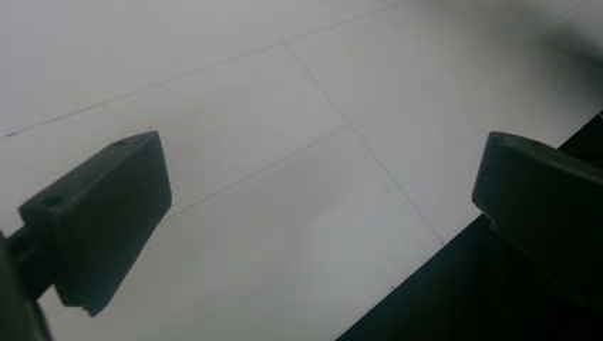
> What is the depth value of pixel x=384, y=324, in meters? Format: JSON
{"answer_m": 0.179}
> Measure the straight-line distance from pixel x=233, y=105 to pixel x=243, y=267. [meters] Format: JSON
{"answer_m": 0.114}
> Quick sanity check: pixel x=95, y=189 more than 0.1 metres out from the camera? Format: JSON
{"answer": false}
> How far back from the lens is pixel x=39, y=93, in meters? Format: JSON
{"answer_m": 0.199}
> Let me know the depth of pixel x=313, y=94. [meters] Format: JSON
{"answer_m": 0.242}
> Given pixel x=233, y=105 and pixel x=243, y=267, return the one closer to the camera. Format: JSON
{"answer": "pixel x=243, y=267"}
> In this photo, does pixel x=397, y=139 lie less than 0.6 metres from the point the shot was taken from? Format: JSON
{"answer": true}
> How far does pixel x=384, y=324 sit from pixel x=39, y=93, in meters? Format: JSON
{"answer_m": 0.261}
